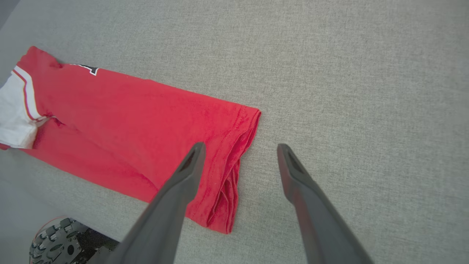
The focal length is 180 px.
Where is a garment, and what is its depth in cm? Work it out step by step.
Location: (139, 117)
Edge pixels: (107, 188), (138, 78)
Size in pixels = √((138 - 107)² + (188 - 78)²) = 114 px
Physical size ≈ 14.4 cm
Depth = focal length × physical size / size in pixels = 180 × 14.4 / 114 = 22.7 cm
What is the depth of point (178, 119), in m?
0.205
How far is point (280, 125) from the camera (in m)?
0.181
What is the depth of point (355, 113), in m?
0.168
